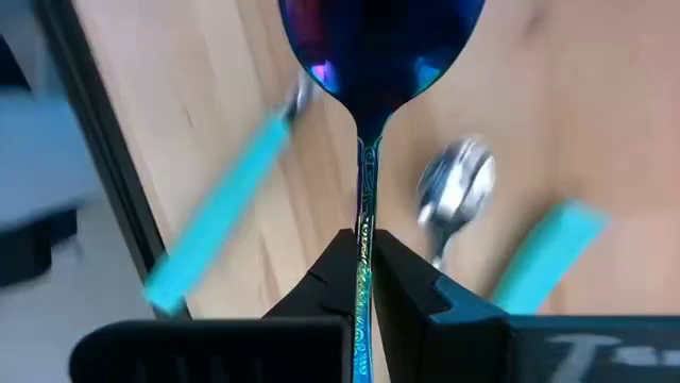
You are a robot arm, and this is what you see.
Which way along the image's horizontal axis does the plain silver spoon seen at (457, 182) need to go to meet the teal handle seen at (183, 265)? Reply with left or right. left
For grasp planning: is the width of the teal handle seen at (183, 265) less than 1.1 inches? yep
